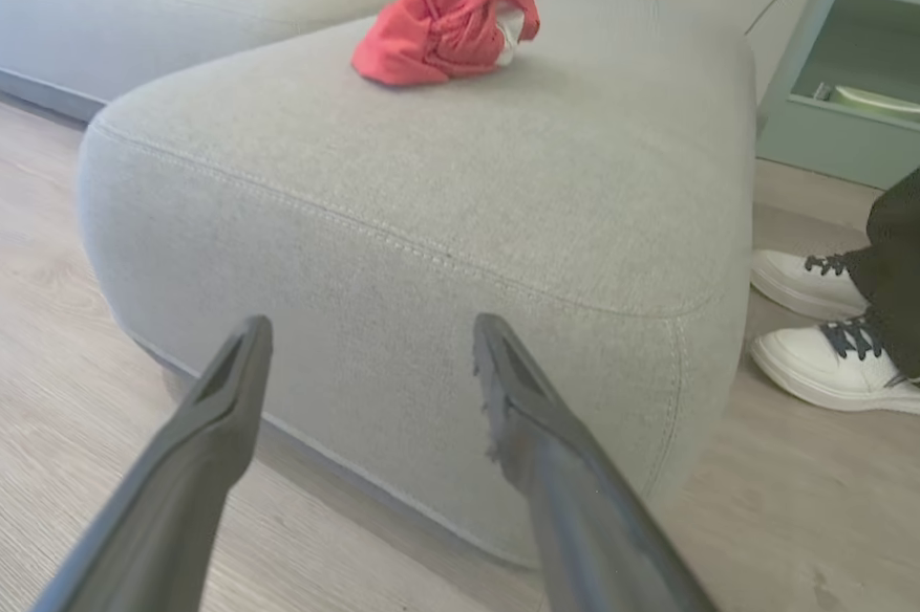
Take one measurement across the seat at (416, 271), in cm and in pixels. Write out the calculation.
Actual span ≈ 54.6 cm
Edges: (90, 261), (747, 282)
Span in the image = √((747 − 90)² + (282 − 261)²) = 657 px
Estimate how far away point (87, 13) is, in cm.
100.5
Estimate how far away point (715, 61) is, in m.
0.619
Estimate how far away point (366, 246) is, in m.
0.326
